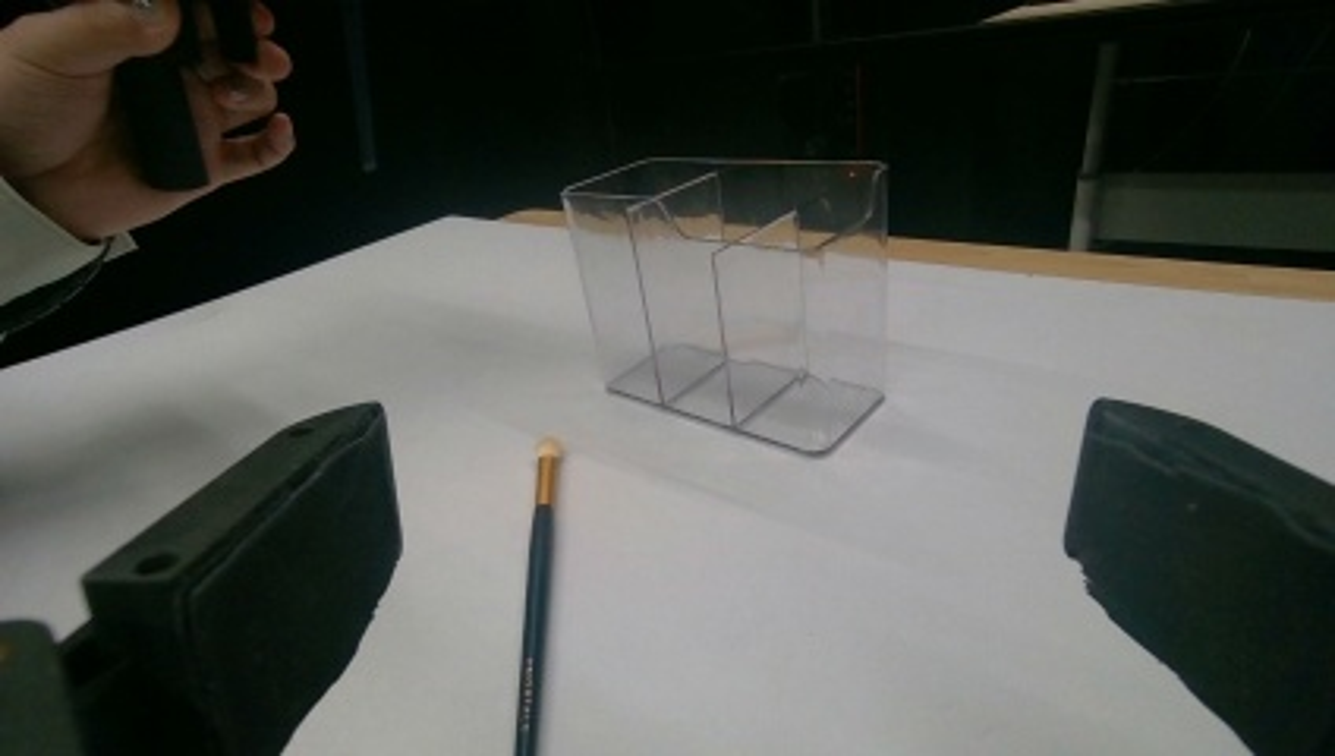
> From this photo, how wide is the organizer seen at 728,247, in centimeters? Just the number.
13.2
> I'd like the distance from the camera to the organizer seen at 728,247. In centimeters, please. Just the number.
24.8
